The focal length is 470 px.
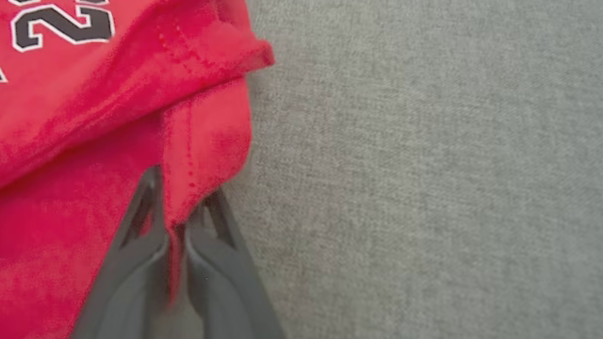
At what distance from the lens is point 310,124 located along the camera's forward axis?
13.6cm

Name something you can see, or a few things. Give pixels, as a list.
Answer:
- stitched hem (194, 149)

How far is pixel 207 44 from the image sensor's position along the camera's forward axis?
119 millimetres

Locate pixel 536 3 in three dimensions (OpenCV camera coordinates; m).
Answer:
(0.085, -0.062, 0.188)

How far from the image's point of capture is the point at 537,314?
0.117 m

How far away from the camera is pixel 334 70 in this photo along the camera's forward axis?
15.0cm

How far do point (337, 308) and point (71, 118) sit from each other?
7.4cm

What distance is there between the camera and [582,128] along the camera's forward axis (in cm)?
15.0

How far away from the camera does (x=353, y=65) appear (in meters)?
0.152

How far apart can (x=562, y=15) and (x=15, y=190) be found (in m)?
0.192

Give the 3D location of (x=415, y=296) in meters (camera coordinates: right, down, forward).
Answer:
(0.024, 0.028, 0.114)

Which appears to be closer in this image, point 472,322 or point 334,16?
point 472,322

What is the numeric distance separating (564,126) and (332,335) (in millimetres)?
93

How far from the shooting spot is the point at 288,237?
116mm

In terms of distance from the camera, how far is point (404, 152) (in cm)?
13.5

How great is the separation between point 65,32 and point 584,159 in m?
0.146

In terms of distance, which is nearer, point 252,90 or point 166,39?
point 166,39
